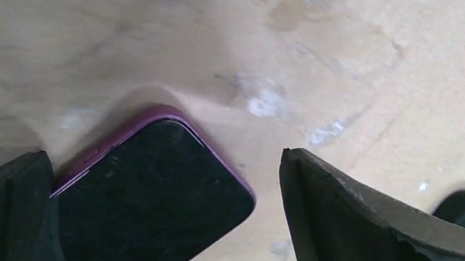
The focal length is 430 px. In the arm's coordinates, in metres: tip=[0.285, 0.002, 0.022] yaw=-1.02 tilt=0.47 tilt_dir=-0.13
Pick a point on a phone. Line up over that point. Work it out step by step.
Phone: at (149, 192)
Going straight down, the gripper lands at: (161, 147)
Offset right in the picture ≈ -0.005 m
Offset up in the picture ≈ -0.019 m
Picture right, in the arm's axes = (cos(yaw), sin(yaw)) = (cos(-1.02), sin(-1.02)) = (0.523, -0.852)
Picture up, in the arm's axes = (-sin(yaw), cos(yaw)) = (0.852, 0.523)
Move = offset right × picture right + offset up × picture up = -0.005 × (0.523, -0.852) + (-0.019) × (0.852, 0.523) = (-0.019, -0.006) m
Target = tip + move = (0.285, 0.002) + (-0.019, -0.006) = (0.266, -0.004) m
Length of the move = √((-0.019)² + (-0.006)²) = 0.01992 m
Already lined up (within 0.02 m)? 0.01992 < 0.02, so yes
